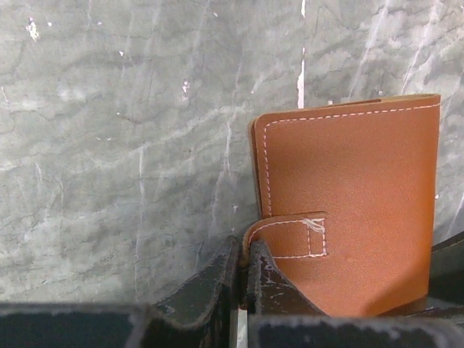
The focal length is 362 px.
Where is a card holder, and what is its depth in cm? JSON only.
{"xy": [351, 191], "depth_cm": 14.2}
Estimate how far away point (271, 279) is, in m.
0.098
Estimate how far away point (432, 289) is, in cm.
17.5
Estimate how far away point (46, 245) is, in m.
0.121
